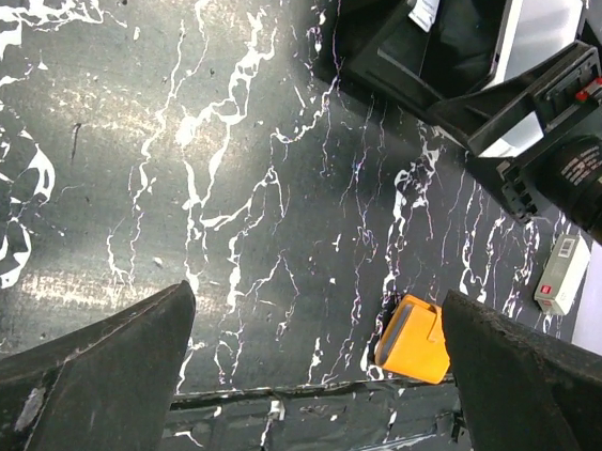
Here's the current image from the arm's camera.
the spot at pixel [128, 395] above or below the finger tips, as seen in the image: below
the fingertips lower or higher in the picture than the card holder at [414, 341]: higher
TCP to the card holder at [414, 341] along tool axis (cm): 11.1
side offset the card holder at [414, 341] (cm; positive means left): -9.7
